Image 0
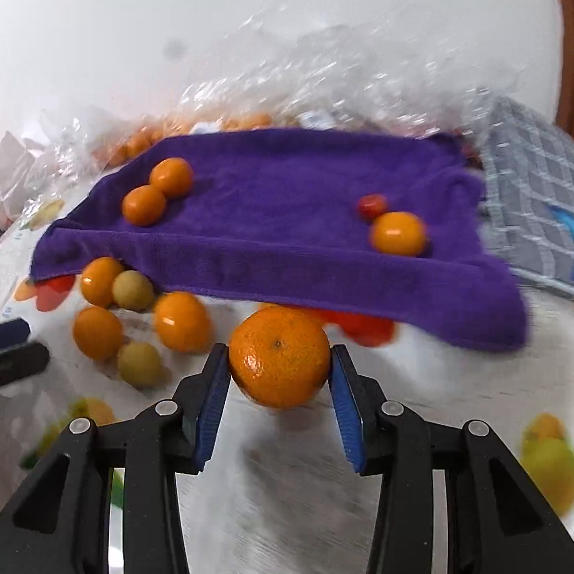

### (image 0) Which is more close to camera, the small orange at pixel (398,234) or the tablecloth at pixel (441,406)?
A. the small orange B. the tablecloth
B.

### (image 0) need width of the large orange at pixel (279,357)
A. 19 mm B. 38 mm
B.

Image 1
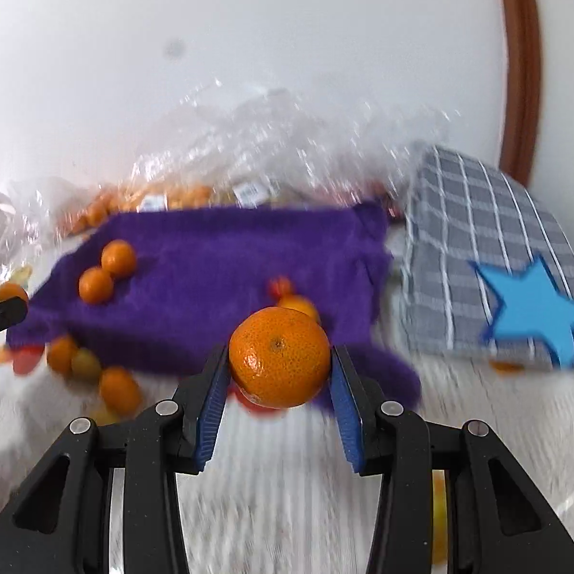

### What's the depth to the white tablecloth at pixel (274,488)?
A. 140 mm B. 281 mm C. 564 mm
A.

